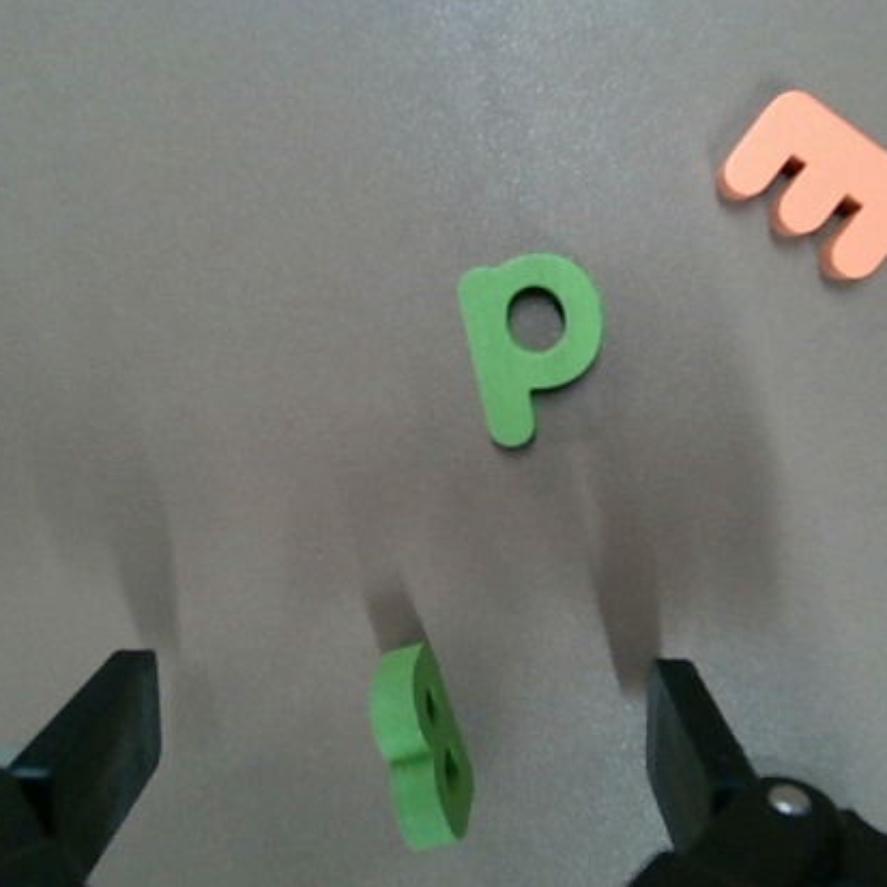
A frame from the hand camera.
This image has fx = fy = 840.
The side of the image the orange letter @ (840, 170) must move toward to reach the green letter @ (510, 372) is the left.
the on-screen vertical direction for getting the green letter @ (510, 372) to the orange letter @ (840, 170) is up
